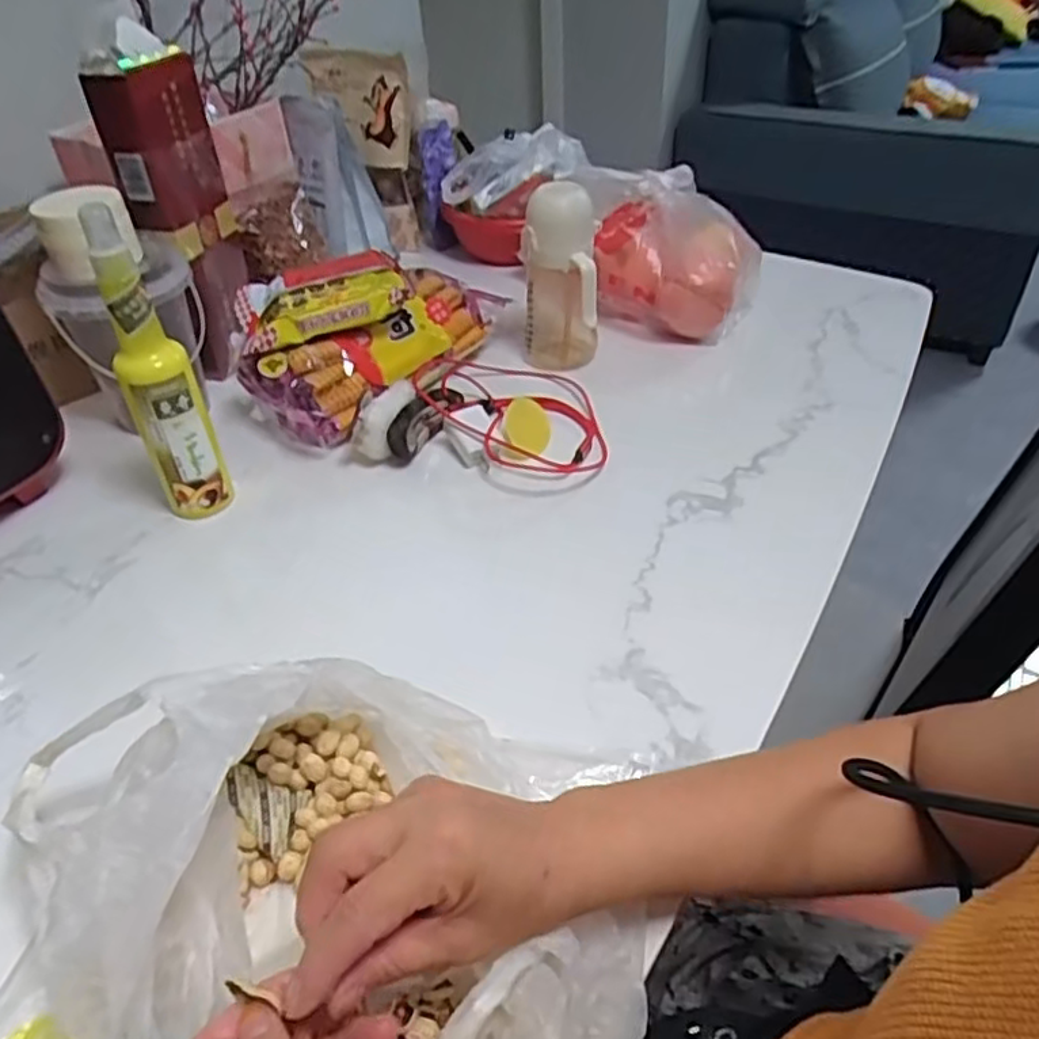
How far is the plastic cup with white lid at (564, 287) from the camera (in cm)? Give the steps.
Opposite edges: (556, 180), (561, 371)
Real span ~ 18.8 cm
Span in the image = sqrt((561 - 556)**2 + (371 - 180)**2) = 191 px
Focal length ~ 780 px
Distance from the camera = focal length * real span / span in the image = 780 * 18.8 / 191 = 76.8 cm
